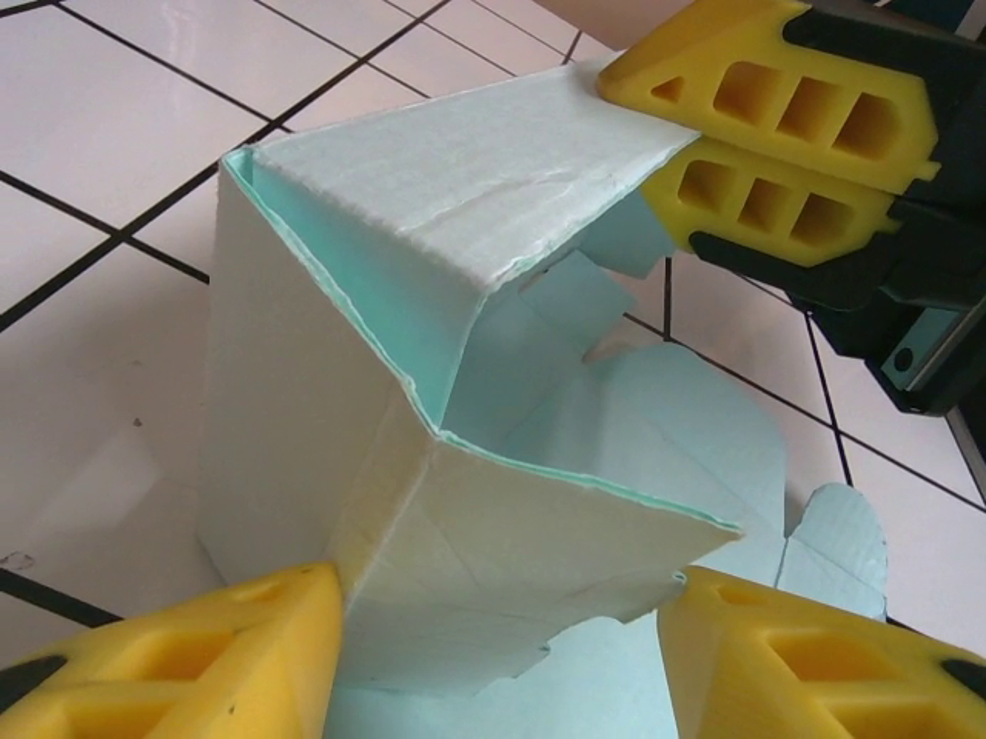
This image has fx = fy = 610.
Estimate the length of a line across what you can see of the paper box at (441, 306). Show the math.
Physical span ≈ 9.8 cm
Edges: (389, 113), (538, 660)
Span in pixels = √((538 - 389)² + (660 - 113)²) = 567 px
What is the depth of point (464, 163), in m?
0.088
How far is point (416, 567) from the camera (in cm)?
8.3
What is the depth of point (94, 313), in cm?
16.9
